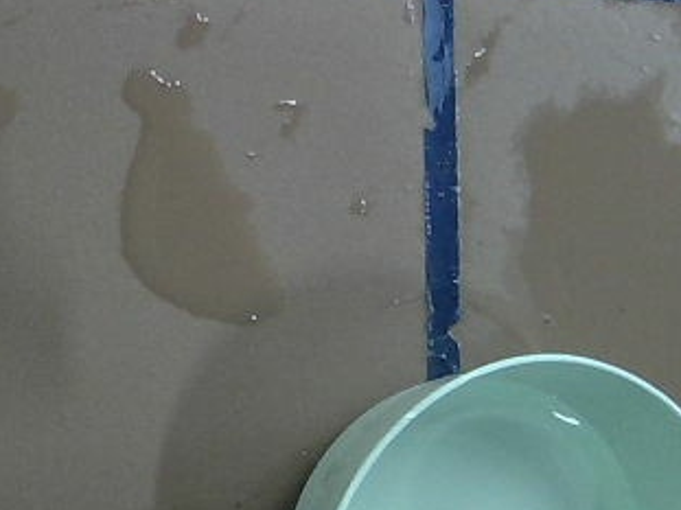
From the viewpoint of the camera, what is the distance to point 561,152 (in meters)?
0.30

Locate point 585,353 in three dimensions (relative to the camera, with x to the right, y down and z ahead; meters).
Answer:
(0.069, 0.028, 0.299)

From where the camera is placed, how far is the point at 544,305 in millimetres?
293

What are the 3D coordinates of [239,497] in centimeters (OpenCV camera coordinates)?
(-2.5, 6.1, 25.6)

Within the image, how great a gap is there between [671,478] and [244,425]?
0.360ft

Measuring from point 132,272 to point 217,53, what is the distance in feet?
0.19

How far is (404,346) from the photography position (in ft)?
0.90

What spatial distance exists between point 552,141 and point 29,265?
0.15m

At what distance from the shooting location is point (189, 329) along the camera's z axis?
250 mm

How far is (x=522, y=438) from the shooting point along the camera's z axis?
0.907 feet

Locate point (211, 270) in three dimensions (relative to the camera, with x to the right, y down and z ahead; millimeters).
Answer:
(-32, 4, 253)

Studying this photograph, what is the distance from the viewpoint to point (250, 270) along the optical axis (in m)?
0.26

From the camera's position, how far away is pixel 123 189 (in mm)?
244

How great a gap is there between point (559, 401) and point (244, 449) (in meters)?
0.08

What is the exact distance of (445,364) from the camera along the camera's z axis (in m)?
0.28

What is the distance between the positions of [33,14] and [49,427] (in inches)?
3.86

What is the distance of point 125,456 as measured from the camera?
244 millimetres

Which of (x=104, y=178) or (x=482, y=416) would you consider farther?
(x=482, y=416)

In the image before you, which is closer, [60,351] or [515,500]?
[60,351]
